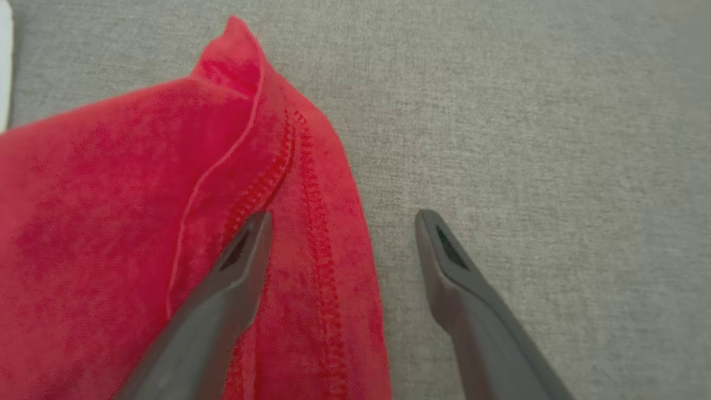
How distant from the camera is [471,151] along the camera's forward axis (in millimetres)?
127

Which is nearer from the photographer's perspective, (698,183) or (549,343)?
(549,343)

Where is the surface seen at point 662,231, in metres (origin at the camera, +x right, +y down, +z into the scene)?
(0.102, 0.011, 0.117)

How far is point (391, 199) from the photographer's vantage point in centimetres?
11.8

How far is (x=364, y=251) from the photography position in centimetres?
10.6

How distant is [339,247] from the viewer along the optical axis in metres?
0.11

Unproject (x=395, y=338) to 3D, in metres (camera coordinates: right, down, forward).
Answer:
(0.011, 0.039, 0.099)

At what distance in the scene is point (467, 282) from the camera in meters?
0.08

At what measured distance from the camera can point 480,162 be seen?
0.12 meters

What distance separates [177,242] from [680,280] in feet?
0.50

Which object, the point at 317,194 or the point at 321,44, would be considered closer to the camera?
the point at 317,194

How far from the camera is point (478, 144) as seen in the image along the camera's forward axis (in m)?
0.13

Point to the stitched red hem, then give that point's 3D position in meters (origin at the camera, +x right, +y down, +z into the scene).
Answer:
(318, 230), at (-0.011, 0.009, 0.108)

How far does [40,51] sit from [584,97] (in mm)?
219

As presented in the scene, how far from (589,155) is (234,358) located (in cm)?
13.4

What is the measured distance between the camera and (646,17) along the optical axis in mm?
171

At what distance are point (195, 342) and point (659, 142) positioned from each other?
0.17 metres
